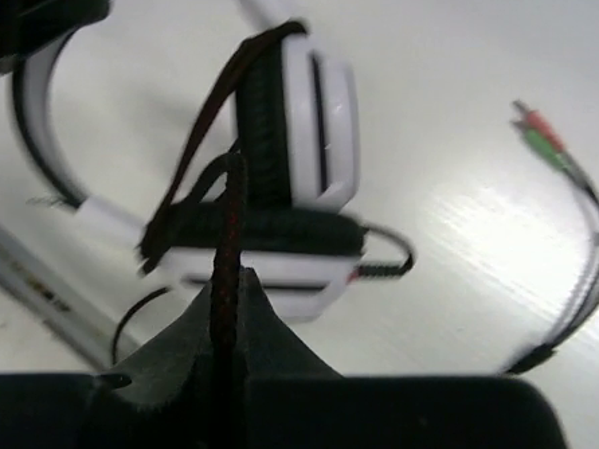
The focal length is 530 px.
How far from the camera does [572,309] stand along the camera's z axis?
1.182 ft

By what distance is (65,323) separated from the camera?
0.39m

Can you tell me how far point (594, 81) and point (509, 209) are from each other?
0.371 ft

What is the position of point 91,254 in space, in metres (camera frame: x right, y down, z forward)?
(-0.160, 0.023, 0.397)

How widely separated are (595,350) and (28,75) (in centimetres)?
36.8

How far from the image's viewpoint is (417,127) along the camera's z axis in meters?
0.40

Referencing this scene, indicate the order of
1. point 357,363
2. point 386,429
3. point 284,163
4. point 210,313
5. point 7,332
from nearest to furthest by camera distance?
point 386,429 < point 210,313 < point 284,163 < point 357,363 < point 7,332

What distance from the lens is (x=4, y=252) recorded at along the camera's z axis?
405mm

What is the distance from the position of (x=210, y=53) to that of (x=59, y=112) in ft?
0.44

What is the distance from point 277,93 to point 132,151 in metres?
0.22

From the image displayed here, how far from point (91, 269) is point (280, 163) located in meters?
0.23

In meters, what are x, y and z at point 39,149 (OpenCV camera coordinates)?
(-0.127, -0.036, 0.247)

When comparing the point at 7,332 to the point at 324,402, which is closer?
the point at 324,402

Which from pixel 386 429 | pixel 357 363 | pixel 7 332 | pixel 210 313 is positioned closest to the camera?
pixel 386 429

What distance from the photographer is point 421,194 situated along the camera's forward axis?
38.5 centimetres

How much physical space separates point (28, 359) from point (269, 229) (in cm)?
27.3

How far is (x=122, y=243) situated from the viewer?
9.77 inches

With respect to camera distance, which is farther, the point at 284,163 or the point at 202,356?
the point at 284,163

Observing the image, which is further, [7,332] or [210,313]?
[7,332]

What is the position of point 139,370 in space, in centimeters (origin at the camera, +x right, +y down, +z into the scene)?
(-2.4, 2.2, 7.9)

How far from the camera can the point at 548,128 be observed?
1.251 feet

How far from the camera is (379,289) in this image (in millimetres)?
373

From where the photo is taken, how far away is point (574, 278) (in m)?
0.36
